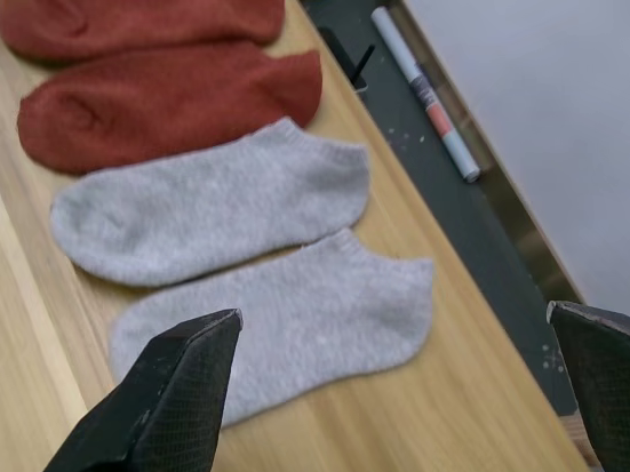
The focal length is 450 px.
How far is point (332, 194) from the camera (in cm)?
27.5
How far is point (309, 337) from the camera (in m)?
0.235
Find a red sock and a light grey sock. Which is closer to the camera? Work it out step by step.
Red sock: at (132, 108), depth ≈ 26.1 cm
Light grey sock: at (172, 220), depth ≈ 23.5 cm
Comparison: 23.5 < 26.1
Closer: light grey sock
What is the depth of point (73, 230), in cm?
21.9
